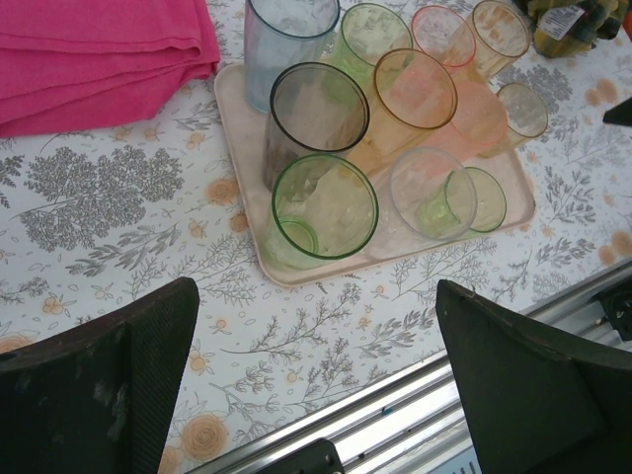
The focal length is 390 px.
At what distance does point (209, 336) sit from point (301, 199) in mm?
161

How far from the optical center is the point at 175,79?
1.344ft

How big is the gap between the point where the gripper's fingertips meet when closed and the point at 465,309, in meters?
0.055

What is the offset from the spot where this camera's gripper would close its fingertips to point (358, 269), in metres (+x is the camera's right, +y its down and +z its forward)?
(0.051, 0.016, 0.285)

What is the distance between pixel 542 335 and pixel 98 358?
9.9cm

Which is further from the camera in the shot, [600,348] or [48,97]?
[48,97]

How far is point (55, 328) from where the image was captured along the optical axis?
13.65 inches

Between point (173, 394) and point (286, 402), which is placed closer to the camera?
point (173, 394)

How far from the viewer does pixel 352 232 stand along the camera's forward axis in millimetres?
332

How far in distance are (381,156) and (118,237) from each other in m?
0.273

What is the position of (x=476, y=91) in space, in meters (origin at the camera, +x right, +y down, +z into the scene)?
(0.178, -0.158, 0.415)

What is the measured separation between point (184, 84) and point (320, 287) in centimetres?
27.8

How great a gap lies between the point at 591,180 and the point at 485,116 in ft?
0.935

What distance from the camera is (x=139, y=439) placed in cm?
10.1

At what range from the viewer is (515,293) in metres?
0.485

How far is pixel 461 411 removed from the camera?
1.406 ft

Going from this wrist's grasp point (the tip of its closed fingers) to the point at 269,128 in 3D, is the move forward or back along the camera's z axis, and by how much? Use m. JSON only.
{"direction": "forward", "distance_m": 0.168}

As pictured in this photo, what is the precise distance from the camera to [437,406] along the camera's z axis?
423 mm

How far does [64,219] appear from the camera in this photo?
0.371m

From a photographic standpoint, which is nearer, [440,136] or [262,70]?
[262,70]

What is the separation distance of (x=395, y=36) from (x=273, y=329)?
0.348 meters

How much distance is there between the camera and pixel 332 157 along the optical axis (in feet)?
0.984

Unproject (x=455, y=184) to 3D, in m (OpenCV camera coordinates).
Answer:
(0.127, -0.047, 0.340)

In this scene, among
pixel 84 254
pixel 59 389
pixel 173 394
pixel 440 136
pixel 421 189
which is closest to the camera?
pixel 59 389

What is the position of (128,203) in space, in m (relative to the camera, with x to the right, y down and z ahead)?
(-0.186, -0.034, 0.391)

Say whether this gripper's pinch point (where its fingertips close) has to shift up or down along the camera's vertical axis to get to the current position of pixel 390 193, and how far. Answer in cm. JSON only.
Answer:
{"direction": "up", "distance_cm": 5.4}

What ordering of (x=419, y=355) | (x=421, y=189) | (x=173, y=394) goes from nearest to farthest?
(x=173, y=394)
(x=421, y=189)
(x=419, y=355)
